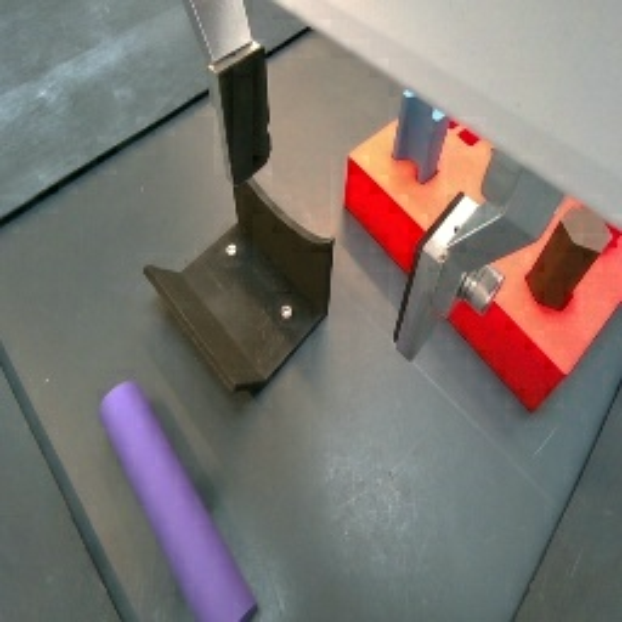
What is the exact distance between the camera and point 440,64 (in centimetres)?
7.1

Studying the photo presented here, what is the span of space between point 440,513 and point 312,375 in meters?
0.12

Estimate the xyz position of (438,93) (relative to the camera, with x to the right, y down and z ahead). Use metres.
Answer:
(0.026, -0.032, 0.073)

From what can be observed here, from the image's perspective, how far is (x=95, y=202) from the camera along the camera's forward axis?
1.317 feet

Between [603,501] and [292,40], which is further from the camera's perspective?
[292,40]

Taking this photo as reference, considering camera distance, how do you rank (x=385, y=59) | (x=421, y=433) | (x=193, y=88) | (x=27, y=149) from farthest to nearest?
(x=193, y=88) → (x=27, y=149) → (x=421, y=433) → (x=385, y=59)

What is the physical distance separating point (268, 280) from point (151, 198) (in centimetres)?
15.8

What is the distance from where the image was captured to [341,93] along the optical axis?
1.623 feet

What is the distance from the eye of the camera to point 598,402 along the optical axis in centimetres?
30.8

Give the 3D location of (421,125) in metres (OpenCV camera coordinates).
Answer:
(0.104, -0.123, 0.333)

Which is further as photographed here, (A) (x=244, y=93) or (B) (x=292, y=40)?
(B) (x=292, y=40)

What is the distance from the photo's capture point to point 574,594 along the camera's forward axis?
227 mm

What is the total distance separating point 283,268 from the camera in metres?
0.35

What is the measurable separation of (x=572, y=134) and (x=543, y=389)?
27.2cm

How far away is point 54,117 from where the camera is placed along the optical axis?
1.322 ft

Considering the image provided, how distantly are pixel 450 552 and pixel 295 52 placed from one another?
50.3 cm

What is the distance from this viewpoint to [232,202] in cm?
40.5

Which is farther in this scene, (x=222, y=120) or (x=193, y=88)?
(x=193, y=88)

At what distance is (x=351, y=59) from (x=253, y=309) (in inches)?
13.74

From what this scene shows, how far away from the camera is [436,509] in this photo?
271mm

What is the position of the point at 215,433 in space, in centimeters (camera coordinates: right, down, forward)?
(-6.9, 7.2, 29.4)

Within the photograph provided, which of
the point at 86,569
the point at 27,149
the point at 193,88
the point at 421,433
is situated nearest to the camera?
the point at 86,569

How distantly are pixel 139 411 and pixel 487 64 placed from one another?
26.7cm
